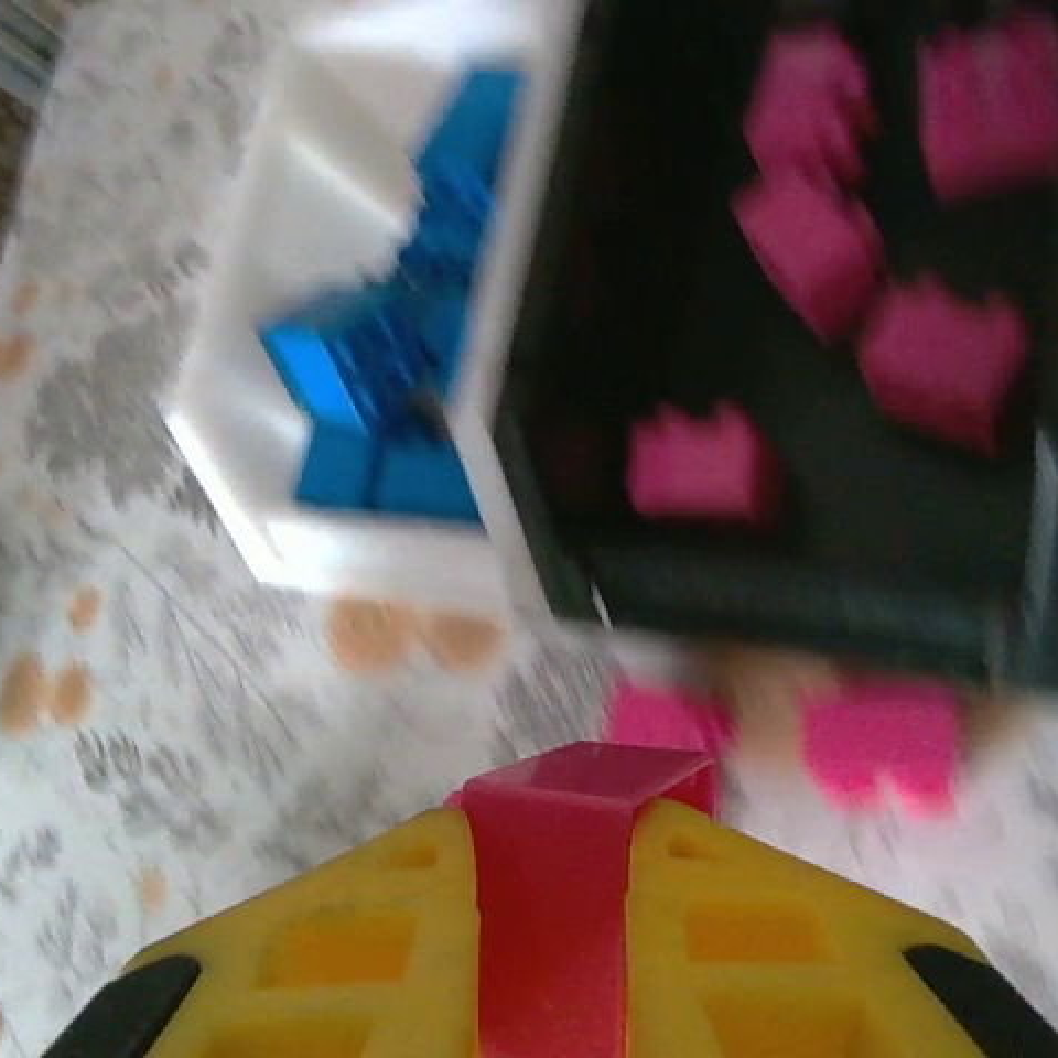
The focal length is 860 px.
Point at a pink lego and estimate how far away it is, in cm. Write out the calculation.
Location: (940, 353)
Opposite edges: (864, 332), (1015, 382)
Span in pixels = √((1015 - 864)² + (382 - 332)²) = 159 px
True span ≈ 3.5 cm
Depth = focal length × true span / span in pixels = 860 × 3.5 / 159 = 18.9 cm
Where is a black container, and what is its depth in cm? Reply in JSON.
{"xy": [924, 556], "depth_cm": 21.3}
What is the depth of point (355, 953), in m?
0.072
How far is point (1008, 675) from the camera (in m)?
0.169
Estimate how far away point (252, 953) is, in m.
0.063
